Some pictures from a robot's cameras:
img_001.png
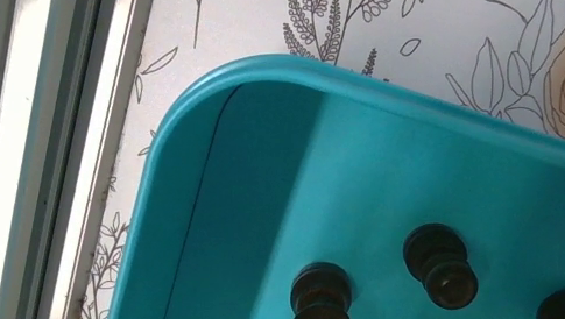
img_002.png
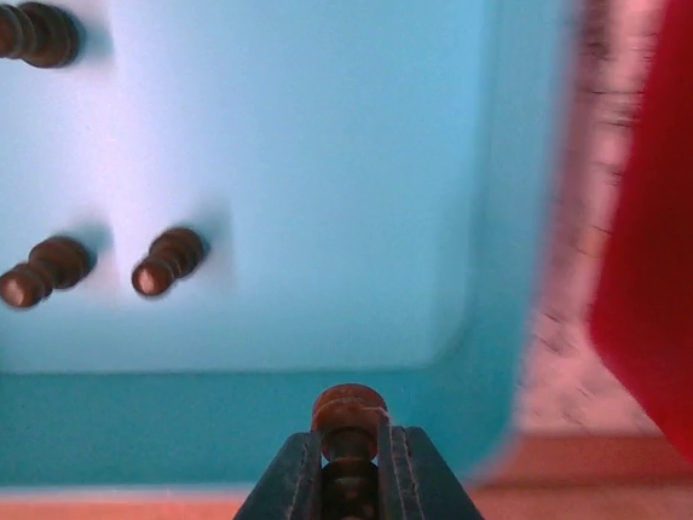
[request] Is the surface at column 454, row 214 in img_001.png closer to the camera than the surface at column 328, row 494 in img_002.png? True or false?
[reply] False
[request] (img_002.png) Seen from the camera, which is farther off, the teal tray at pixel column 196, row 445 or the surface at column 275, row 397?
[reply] The surface at column 275, row 397
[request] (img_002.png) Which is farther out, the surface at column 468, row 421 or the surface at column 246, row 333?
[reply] The surface at column 246, row 333
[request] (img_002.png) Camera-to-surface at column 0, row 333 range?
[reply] About 16.9 cm
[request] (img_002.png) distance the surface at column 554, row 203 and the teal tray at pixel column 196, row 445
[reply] About 12.5 cm
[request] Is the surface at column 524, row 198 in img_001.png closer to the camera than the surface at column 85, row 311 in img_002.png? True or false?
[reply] True
